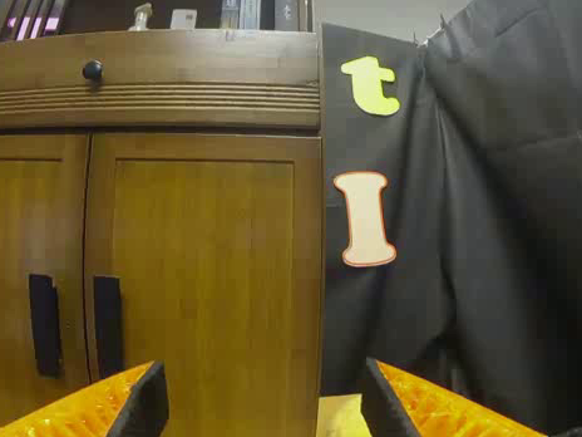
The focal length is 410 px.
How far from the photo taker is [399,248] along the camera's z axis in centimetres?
127.7

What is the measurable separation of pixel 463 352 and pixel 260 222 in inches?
35.97

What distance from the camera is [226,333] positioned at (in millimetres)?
451

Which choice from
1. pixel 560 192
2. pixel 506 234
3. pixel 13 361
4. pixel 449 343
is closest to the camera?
pixel 13 361

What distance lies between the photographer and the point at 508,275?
958mm

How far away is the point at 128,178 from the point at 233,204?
128mm

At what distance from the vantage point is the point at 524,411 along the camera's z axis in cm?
80.1

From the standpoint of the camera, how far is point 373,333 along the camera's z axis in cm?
123.9

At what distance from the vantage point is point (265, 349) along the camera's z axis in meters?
0.457

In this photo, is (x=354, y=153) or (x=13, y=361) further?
(x=354, y=153)

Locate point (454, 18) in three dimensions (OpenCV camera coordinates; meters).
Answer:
(0.602, -0.801, 1.199)

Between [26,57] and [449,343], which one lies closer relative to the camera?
[26,57]

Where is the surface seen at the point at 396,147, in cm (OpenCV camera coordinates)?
(37.1, -27.5, 134.7)

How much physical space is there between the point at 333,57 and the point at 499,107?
2.232 ft

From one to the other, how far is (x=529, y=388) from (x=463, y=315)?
32.7cm

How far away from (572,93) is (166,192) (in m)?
0.839

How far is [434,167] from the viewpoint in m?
1.313

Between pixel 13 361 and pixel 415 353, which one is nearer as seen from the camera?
pixel 13 361

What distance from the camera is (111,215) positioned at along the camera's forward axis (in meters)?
0.434

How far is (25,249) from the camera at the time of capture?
0.416m

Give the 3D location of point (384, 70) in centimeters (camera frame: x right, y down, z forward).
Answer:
(36.4, -63.2, 141.7)

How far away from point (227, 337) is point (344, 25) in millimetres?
1483

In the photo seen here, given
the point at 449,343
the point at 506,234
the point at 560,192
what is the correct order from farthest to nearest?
the point at 449,343
the point at 506,234
the point at 560,192
